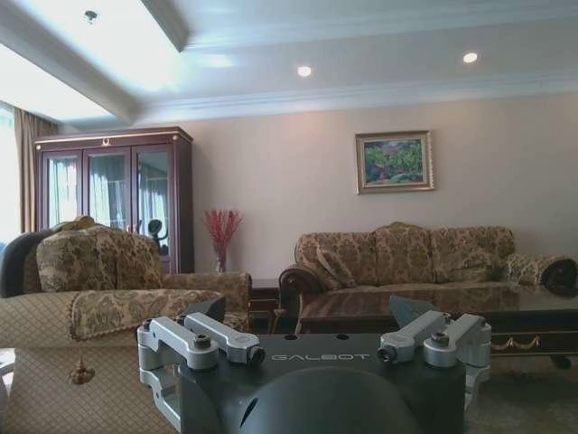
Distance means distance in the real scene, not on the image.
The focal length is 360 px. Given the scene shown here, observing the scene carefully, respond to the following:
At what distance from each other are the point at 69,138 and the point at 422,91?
12.157 ft

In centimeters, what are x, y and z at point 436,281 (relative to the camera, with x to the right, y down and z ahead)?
(136.0, 55.4, 330.1)

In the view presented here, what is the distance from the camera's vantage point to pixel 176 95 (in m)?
3.853

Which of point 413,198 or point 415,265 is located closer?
point 415,265

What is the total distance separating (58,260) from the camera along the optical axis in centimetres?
156.7

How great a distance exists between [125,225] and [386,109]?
2945 mm

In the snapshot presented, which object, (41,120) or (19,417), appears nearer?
(19,417)

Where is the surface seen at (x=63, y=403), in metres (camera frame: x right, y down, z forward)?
(-0.977, 0.782, 1.522)

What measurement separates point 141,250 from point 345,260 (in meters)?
1.869

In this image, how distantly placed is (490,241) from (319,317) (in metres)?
2.420

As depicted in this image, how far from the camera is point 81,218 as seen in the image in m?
1.992

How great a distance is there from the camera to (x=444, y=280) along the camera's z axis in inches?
127.23

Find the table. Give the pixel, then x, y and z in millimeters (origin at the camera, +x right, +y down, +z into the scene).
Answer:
(488, 302), at (1009, 410, 1805)

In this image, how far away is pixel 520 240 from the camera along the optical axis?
360.6 centimetres

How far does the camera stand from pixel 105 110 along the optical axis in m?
3.612

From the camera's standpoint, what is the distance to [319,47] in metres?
3.042

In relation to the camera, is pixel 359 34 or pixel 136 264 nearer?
pixel 136 264

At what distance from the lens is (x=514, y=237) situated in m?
3.616
